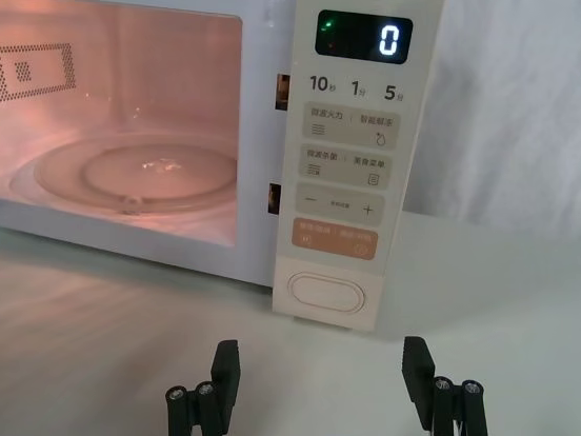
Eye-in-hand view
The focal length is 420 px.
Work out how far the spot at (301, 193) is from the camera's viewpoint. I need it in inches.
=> 11.0 inches.
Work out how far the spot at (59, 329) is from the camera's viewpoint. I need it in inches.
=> 12.2 inches.
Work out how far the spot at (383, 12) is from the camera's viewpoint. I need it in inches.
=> 8.7 inches.
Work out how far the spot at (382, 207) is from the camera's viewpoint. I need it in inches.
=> 10.6 inches.
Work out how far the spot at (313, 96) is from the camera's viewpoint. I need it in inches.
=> 9.9 inches.
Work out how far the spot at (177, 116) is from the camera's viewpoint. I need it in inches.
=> 24.4 inches.
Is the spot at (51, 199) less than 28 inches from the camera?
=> Yep.
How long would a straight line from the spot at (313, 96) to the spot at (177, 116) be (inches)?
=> 16.5 inches.
